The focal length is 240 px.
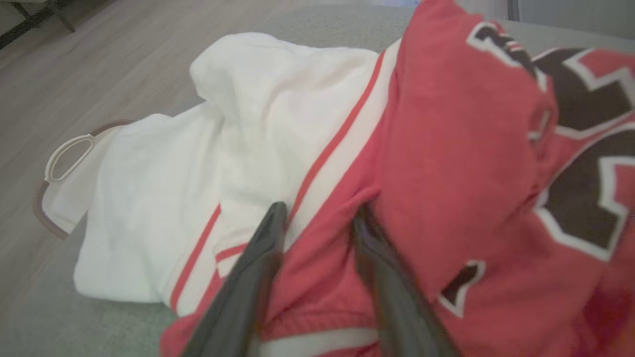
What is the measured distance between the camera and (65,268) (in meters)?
0.129

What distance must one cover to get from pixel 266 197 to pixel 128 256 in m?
0.075

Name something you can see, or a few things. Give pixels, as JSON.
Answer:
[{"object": "loop handle", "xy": [49, 166]}]

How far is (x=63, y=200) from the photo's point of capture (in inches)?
17.82

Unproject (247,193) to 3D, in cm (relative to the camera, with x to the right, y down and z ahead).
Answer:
(-3.3, 0.2, 11.4)

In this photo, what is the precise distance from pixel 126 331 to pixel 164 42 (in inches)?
46.10

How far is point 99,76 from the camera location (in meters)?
0.857

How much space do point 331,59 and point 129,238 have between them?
138 millimetres

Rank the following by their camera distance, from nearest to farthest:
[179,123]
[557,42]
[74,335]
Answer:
[74,335] → [179,123] → [557,42]

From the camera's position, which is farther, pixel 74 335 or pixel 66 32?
pixel 66 32

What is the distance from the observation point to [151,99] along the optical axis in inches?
30.20

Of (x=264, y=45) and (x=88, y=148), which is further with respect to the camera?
(x=88, y=148)

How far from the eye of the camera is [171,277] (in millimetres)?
103

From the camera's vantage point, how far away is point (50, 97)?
0.820 meters

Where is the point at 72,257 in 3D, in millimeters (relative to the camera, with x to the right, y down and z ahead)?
(-139, 39, 132)

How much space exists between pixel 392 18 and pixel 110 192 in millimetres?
256

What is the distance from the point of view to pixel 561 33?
0.627 feet

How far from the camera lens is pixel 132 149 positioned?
148 millimetres
